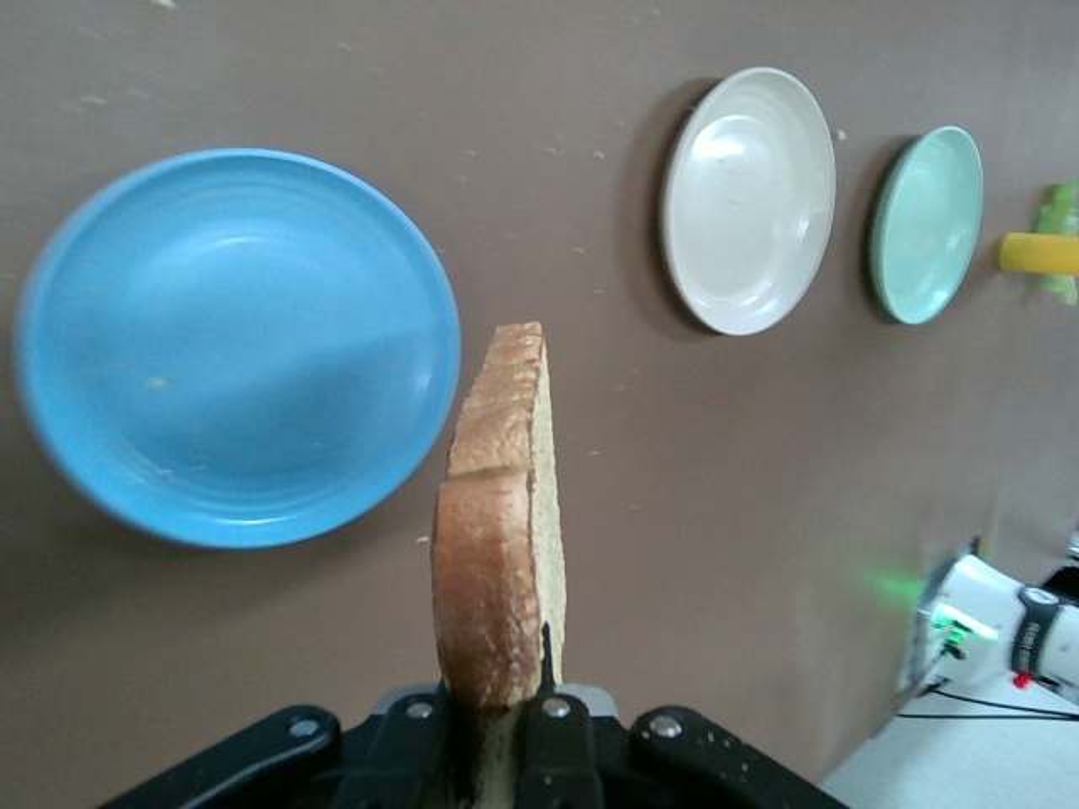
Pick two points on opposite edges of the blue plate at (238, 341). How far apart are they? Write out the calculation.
Physical size ≈ 19.7 cm
Edge pixels: (237, 150), (237, 546)
Size in pixels = 546 - 150 = 396 px
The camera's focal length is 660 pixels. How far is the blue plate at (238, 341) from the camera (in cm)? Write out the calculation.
Depth = focal length * physical size / size in pixels = 660 * 19.7 / 396 = 32.8 cm
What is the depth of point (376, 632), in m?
0.432
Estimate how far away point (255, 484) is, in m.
0.352
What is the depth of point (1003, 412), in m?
1.022
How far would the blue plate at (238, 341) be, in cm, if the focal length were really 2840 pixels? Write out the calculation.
Depth = focal length * physical size / size in pixels = 2840 * 19.7 / 396 = 141.3 cm
